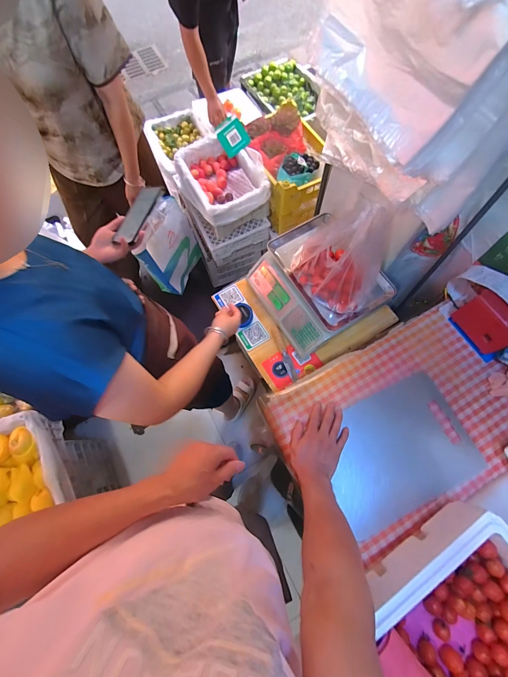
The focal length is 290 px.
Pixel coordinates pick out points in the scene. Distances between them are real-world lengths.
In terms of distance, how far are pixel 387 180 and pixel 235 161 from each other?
91.2 centimetres

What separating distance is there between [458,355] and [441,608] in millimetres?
508

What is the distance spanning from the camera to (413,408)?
673 millimetres

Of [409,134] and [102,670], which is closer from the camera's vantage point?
[102,670]

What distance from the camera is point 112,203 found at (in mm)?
1152

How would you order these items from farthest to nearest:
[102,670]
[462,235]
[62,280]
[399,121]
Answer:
[462,235] → [399,121] → [62,280] → [102,670]

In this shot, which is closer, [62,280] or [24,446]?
[62,280]

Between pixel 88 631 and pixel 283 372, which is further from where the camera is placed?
pixel 283 372

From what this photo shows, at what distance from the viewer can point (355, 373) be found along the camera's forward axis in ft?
2.303

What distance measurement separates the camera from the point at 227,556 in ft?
1.271

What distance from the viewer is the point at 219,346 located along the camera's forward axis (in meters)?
0.664

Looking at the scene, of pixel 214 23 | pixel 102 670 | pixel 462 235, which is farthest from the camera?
pixel 214 23

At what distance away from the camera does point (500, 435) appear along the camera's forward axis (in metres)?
0.653

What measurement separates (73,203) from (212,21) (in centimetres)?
107.8

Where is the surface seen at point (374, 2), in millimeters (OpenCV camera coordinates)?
(172, -478, 418)

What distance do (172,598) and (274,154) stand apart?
1.408m

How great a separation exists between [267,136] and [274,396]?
1.158m

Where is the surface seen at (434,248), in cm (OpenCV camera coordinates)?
(50.4, -25.0, 81.6)

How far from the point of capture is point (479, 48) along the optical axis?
35.3cm

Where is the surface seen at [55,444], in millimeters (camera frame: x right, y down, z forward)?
(-727, 388, 1072)

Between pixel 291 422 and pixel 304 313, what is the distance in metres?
0.322

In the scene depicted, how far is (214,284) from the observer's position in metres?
1.620

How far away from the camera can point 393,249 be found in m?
0.821
